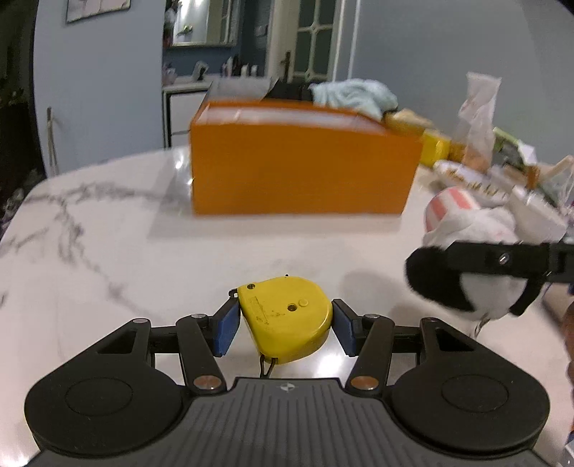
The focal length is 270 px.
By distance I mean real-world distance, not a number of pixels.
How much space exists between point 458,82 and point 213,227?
0.981 meters

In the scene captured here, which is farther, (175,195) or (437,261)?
(175,195)

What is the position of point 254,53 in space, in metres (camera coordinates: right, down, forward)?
(-0.267, -1.537, 1.815)

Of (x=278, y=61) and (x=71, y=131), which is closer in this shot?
(x=71, y=131)

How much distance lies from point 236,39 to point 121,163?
2.198 meters

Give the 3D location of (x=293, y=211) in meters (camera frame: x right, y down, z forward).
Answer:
(0.009, -0.036, 0.333)

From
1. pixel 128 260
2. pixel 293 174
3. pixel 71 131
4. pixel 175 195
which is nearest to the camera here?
pixel 128 260

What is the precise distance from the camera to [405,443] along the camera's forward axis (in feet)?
0.123

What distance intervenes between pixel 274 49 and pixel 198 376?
6.964 feet

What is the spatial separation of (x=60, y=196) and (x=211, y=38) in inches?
88.26

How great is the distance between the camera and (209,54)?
6.133ft

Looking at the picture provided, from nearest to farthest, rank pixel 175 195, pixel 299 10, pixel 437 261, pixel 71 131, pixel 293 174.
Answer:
pixel 437 261
pixel 293 174
pixel 175 195
pixel 71 131
pixel 299 10

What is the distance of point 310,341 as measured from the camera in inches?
5.02

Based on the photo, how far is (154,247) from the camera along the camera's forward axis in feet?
0.860

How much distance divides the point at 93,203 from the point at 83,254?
12.7 centimetres

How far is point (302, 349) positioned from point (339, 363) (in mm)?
68

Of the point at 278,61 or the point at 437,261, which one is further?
the point at 278,61

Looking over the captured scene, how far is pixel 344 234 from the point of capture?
1.034 ft

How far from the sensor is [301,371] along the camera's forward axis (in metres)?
0.170

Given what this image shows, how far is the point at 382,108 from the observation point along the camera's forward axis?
0.779 m

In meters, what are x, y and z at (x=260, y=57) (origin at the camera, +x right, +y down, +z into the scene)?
(-0.205, -1.444, 1.758)

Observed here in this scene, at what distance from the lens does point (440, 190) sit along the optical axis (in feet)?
1.585

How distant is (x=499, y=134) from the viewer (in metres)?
0.550
